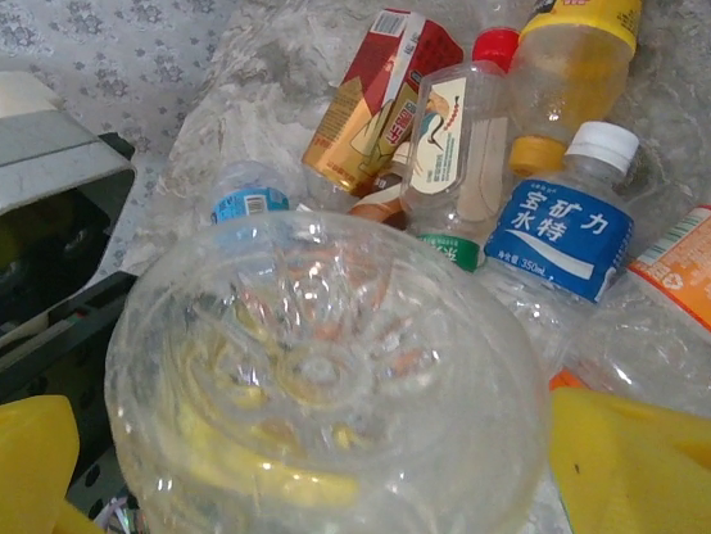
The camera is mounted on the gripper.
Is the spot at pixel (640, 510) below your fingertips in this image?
Yes.

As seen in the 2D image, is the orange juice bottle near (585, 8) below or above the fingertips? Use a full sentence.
In the 2D image, the orange juice bottle near (585, 8) is above the fingertips.

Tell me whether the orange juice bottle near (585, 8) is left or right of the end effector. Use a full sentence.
Aligning the TCP with the orange juice bottle near (585, 8) requires a shift to the right.

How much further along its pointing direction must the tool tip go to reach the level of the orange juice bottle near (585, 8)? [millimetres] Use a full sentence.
Depth-wise, along the approach, the orange juice bottle near (585, 8) lies in front of the fingers by 228 millimetres.

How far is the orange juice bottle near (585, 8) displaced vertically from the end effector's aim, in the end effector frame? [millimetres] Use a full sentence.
According to the wrist camera, the orange juice bottle near (585, 8) sits relative to the claw's center line at 64 millimetres up.

